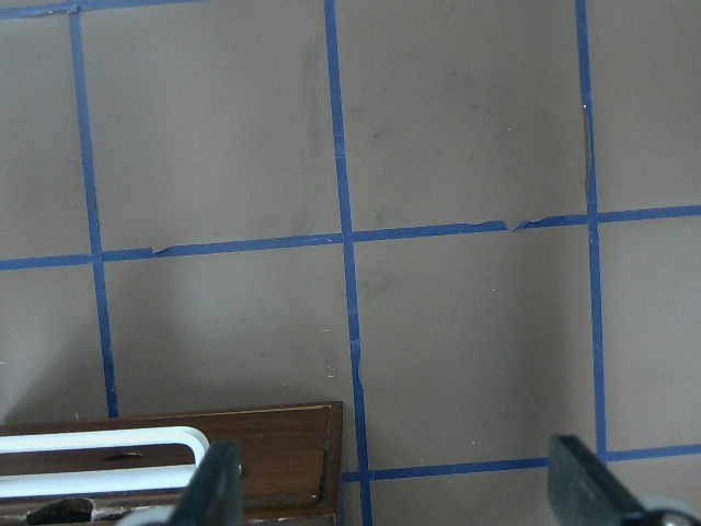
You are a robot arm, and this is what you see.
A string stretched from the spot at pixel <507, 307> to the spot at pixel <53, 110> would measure 48.0 cm.
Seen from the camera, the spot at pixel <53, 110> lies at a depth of 48.6 cm.
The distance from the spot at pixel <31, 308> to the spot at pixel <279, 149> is 29.1 cm.
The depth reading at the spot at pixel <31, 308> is 49.7 cm.
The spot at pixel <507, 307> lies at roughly 49.6 cm from the camera.
